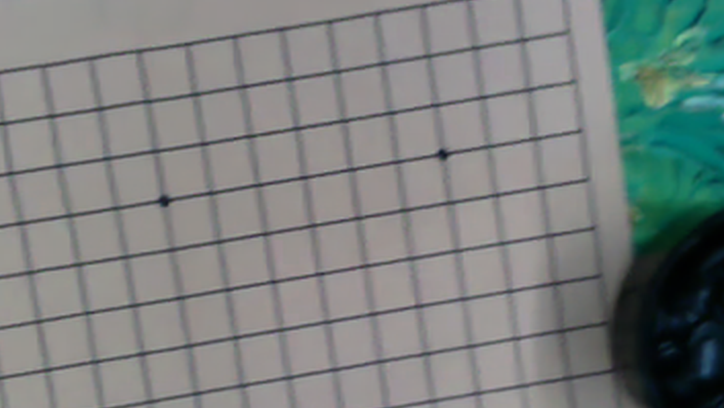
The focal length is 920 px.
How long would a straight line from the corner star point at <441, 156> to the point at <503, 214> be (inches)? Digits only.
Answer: 1.6
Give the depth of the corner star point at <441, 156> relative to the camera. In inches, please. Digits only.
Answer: 17.8
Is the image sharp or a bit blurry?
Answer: A bit blurry
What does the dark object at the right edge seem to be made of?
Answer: It looks like shiny black plastic or glass, though it is hard to be sure.
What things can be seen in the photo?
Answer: A grid board, a green patterned surface, a dark rounded object
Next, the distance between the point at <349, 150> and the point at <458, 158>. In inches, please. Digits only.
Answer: 2.1
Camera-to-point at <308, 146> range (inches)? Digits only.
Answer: 17.6
